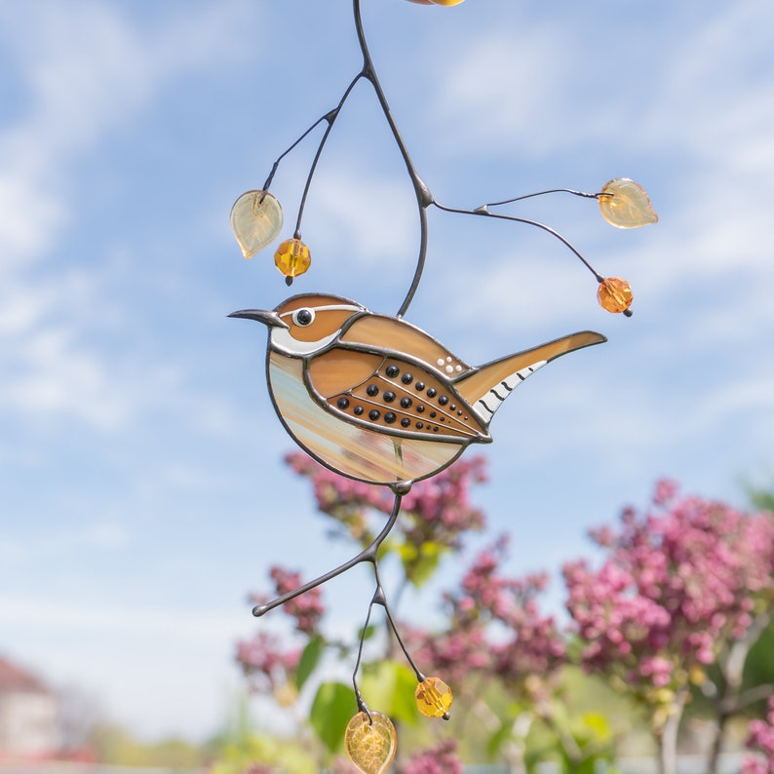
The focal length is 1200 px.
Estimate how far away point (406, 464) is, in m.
0.428
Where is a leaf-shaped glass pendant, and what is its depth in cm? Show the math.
Pixel: (255, 221)
Edge pixels: (249, 257), (261, 191)
Apparent size = √((261 − 249)² + (257 − 191)²) = 67 px
Actual size ≈ 2.5 cm
Depth = focal length × actual size / apparent size = 1200 × 2.5 / 67 = 44.8 cm
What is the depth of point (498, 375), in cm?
43.5
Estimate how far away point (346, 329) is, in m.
0.425
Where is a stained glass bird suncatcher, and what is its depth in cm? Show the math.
Pixel: (383, 388)
Edge pixels: (269, 370), (599, 341)
Apparent size = √((599 − 269)² + (370 − 341)²) = 331 px
Actual size ≈ 11.8 cm
Depth = focal length × actual size / apparent size = 1200 × 11.8 / 331 = 42.8 cm
